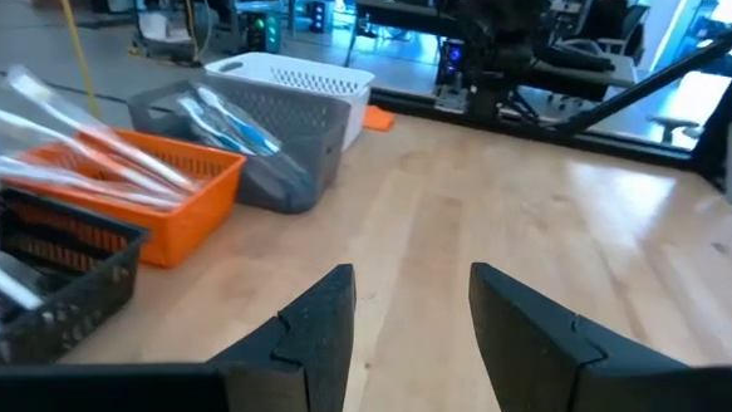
Query: Report the point-to-point distance between pixel (200, 60) and pixel (564, 325). Use inches. Digits only.
Result: 187.6
Query: How far off is pixel (196, 116) from pixel (332, 181)? Use inches. Digits only.
Result: 6.5
Query: Depth-wise, which is further back, pixel (196, 116) or pixel (200, 60)?
Result: pixel (200, 60)
Query: Can you measure pixel (637, 348) to pixel (730, 141)? Use inches. Digits only.
Result: 29.6
Query: Find the distance between pixel (637, 348) and the camera. Use inches. Digits only.
Result: 2.4
Query: Which is closer to the camera if you compare pixel (564, 325) and pixel (332, 181)?
Result: pixel (564, 325)
